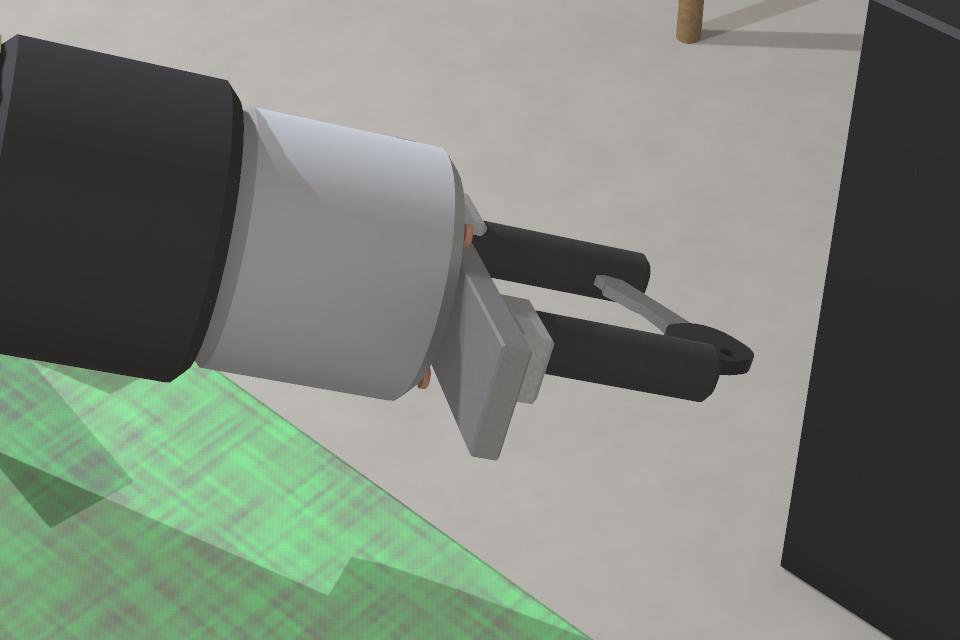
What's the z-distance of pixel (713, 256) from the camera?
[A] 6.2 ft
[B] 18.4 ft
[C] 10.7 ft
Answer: A
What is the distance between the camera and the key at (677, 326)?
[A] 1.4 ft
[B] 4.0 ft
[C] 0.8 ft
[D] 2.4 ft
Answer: A
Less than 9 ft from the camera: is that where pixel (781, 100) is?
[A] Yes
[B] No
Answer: A
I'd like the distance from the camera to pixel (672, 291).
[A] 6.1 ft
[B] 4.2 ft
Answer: A
